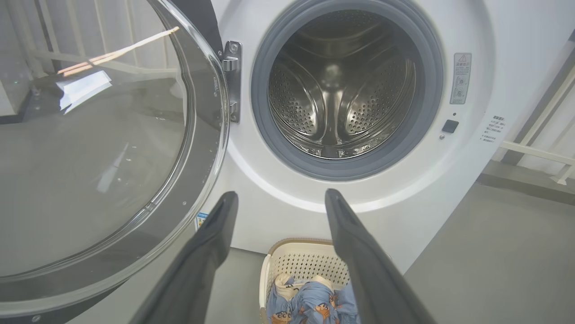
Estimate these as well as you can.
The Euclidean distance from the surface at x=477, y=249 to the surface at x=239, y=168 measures 87.2 centimetres.
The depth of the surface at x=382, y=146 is 43.0 centimetres.
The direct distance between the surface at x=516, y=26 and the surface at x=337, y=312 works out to 56.9 centimetres.
